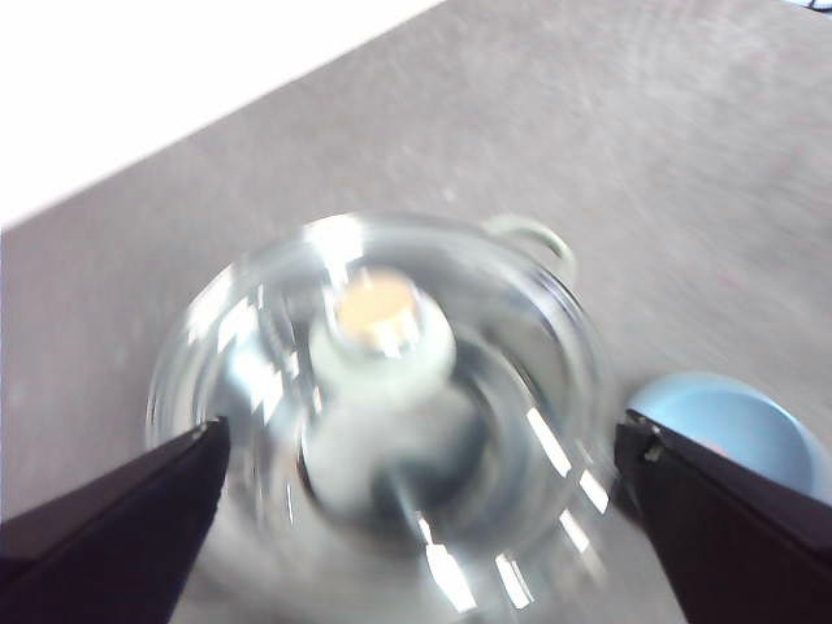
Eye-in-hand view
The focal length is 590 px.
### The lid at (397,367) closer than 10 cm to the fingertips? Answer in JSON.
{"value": false}

